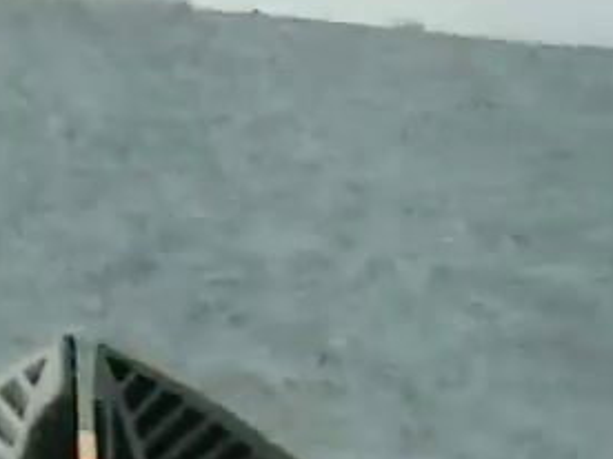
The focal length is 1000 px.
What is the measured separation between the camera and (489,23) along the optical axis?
0.461 metres

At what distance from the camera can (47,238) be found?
305 millimetres

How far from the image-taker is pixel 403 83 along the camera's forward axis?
1.382 ft

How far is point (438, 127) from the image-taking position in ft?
1.322

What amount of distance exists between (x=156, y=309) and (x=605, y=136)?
0.718ft

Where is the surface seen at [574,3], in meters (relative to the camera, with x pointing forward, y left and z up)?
(0.459, -0.116, 0.100)

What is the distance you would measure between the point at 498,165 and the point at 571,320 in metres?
0.079

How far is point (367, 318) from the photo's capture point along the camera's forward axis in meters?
0.312

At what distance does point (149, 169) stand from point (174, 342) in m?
0.078

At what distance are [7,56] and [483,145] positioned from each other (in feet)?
0.612

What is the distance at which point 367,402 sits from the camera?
0.941ft

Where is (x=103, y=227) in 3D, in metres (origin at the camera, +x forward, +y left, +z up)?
(0.314, 0.064, 0.001)

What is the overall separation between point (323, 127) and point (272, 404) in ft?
0.457

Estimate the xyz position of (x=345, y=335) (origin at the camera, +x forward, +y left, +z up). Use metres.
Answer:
(0.304, -0.011, -0.032)

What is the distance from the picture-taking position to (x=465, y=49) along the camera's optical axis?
1.490 feet

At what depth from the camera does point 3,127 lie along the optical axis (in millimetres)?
339

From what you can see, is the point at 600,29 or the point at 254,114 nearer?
the point at 254,114

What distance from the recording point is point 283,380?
0.936ft

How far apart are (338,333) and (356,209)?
0.200ft
